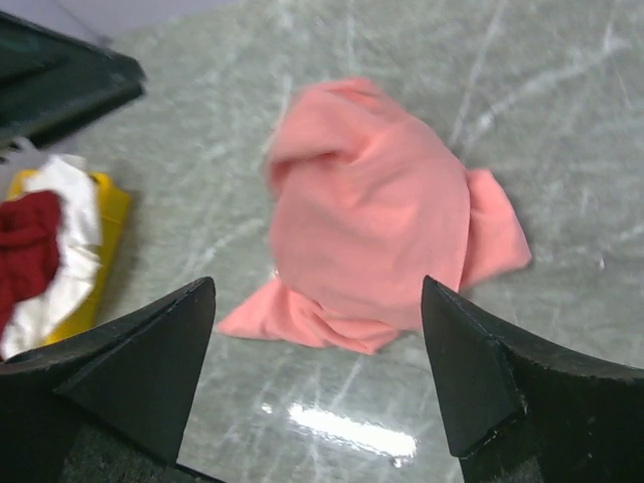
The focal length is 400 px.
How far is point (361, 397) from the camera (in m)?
0.408
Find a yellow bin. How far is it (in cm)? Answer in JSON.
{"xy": [115, 201], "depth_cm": 60.7}
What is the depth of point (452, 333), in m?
0.110
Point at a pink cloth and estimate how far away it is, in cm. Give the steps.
Location: (378, 210)
Edge pixels: (357, 350), (424, 123)
Apparent size = √((424 - 357)² + (350 - 123)²) = 237 px
True size ≈ 23.8 cm
Depth = focal length × true size / apparent size = 400 × 23.8 / 237 = 40.2 cm
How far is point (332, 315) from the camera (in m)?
0.417
